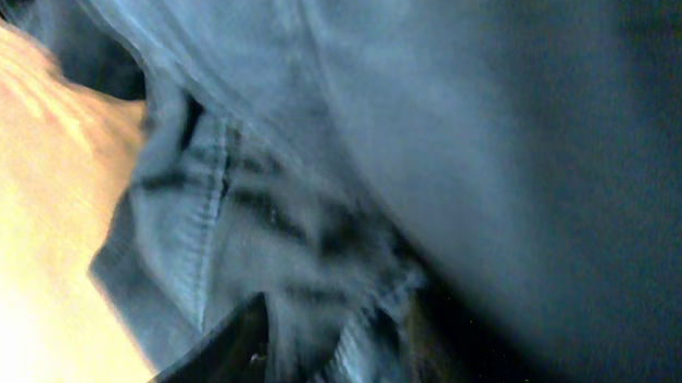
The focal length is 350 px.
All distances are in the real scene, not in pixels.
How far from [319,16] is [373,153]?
1.94 inches

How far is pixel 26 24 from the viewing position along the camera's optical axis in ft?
0.610

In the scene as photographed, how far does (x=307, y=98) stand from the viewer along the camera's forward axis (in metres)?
0.128

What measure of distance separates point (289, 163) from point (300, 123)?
16 millimetres

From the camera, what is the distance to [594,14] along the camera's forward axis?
85 mm

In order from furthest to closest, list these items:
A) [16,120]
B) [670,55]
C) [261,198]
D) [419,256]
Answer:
[16,120] → [261,198] → [419,256] → [670,55]

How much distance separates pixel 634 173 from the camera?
0.084m

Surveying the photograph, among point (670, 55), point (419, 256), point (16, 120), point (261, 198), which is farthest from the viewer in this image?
point (16, 120)

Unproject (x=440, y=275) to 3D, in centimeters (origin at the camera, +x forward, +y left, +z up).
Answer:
(11.2, -3.1, -2.6)

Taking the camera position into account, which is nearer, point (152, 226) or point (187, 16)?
point (187, 16)

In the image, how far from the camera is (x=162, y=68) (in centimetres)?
15.8

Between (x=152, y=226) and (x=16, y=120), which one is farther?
(x=16, y=120)

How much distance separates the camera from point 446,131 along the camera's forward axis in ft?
0.339

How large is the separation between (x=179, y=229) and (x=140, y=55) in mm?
83

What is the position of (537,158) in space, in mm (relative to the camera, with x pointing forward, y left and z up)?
(93, -51, 9)

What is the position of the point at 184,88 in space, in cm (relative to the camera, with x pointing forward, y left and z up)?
(15.9, 7.2, 4.7)

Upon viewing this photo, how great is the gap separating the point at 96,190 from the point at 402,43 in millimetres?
205

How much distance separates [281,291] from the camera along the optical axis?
128mm

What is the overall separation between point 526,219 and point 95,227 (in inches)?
9.48

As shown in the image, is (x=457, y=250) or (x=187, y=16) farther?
(x=187, y=16)

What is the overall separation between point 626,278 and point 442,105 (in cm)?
6.3

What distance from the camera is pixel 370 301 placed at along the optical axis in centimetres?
11.7

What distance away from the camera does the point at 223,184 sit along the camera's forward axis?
0.501ft
